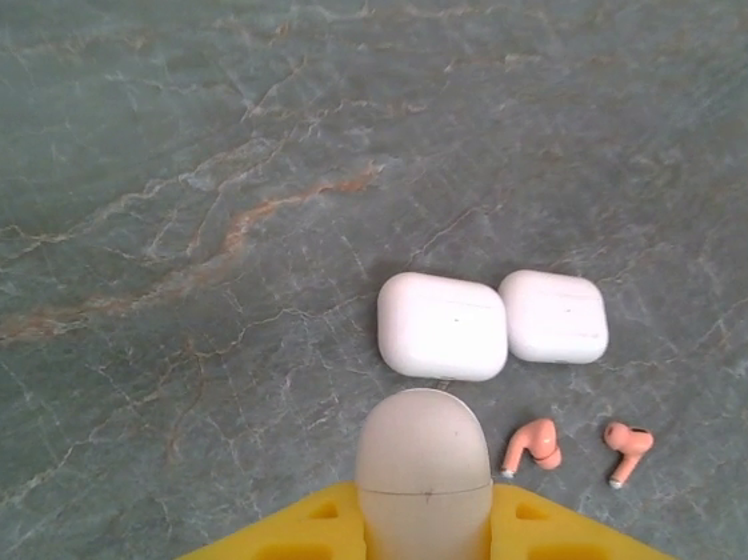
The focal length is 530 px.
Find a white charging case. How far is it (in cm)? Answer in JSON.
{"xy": [443, 326], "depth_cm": 21.7}
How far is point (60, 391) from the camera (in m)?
0.169
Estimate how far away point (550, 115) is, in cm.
32.9
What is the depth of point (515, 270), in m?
0.272
